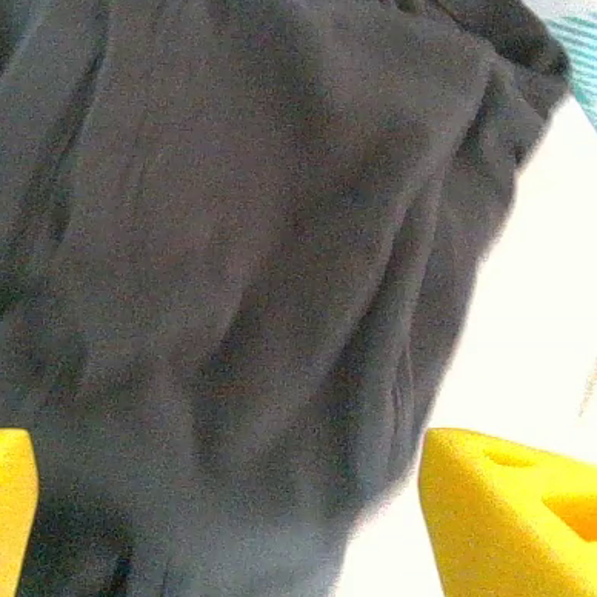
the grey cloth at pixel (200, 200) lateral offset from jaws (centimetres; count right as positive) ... -0.7
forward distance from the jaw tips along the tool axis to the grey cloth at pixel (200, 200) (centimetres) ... 10.7
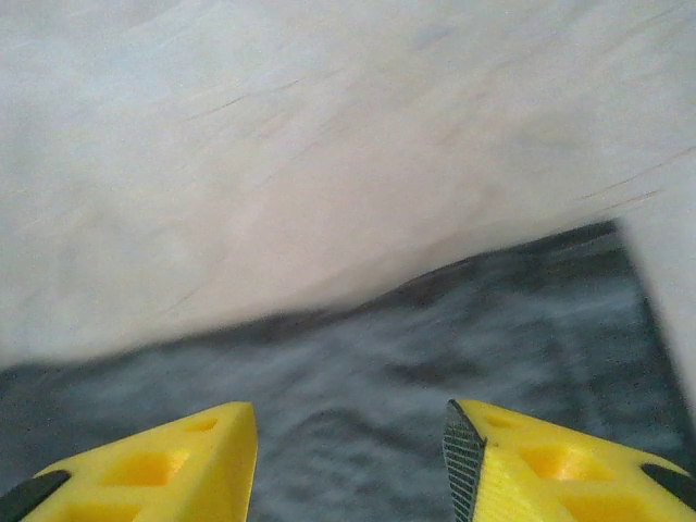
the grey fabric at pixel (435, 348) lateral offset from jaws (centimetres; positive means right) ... 3.3
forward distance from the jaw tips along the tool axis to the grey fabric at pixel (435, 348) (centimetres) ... 6.3
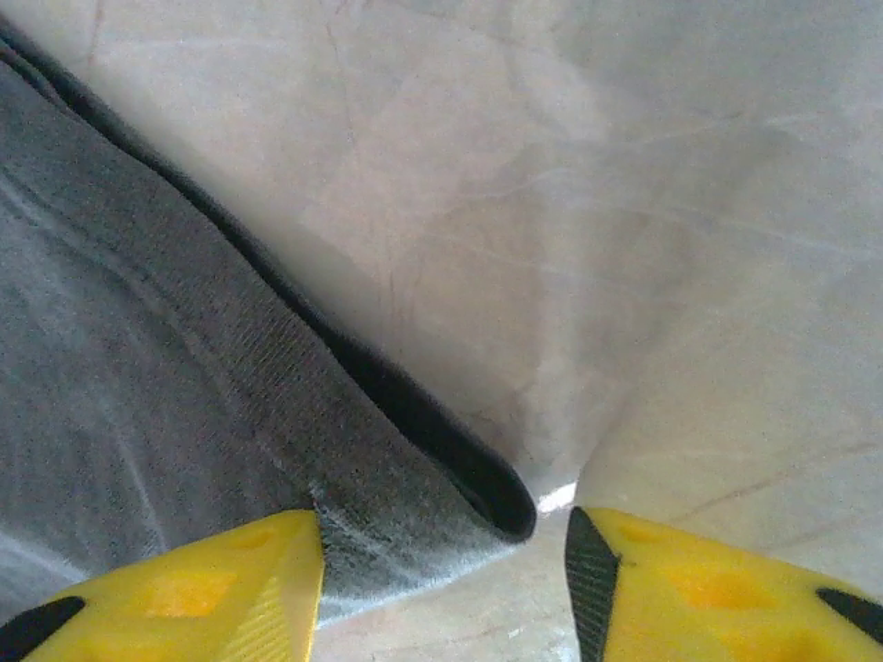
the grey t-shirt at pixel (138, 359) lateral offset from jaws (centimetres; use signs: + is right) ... -5.7
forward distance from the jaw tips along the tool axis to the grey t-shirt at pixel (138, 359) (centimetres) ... 2.0
